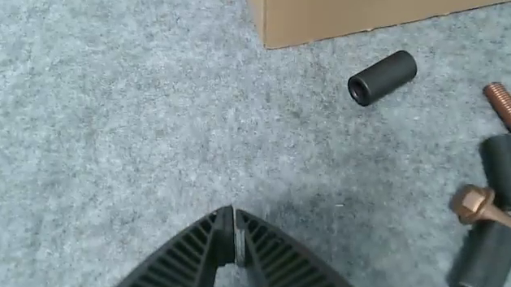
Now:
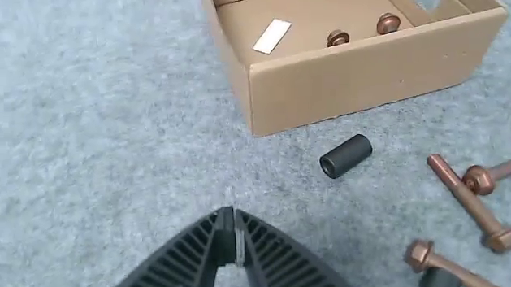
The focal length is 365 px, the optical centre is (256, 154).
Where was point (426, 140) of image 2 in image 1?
[483, 64]
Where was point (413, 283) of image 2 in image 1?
[457, 239]
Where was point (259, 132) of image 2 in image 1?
[272, 44]
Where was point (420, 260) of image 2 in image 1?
[473, 210]
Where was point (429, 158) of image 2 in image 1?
[487, 87]
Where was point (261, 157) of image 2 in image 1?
[273, 74]
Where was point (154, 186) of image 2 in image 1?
[138, 103]
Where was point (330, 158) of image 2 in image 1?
[363, 80]
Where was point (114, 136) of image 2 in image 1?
[89, 38]
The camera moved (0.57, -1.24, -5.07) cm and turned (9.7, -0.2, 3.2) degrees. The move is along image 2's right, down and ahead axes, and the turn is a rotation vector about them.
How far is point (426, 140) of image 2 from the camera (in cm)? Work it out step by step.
In image 1: (483, 64)
Lens distortion: small
Corrected for the turn = (483, 64) rotated by (-9.7, 0.2, -3.2) degrees = (475, 115)
Shift in x = 475 - 426 = 49 px
Pixels from centre = 475 - 256 = 219 px
Depth = (focal length * move right - pixels from centre * move ahead) / shift = (365 * 0.57 - 219 * (-5.07)) / 49 = (208.05 - (-1110.33)) / 49 = 1318.38 / 49 = 26.9 cm
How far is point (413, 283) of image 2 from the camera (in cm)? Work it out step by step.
In image 1: (457, 239)
Lens distortion: small
Corrected for the turn = (457, 239) rotated by (-9.7, 0.2, -3.2) degrees = (476, 295)
Shift in x = 476 - 413 = 63 px
Pixels from centre = 476 - 256 = 220 px
Depth = (focal length * move right - pixels from centre * move ahead) / shift = (365 * 0.57 - 220 * (-5.07)) / 63 = (208.05 - (-1115.4)) / 63 = 1323.45 / 63 = 21.0 cm
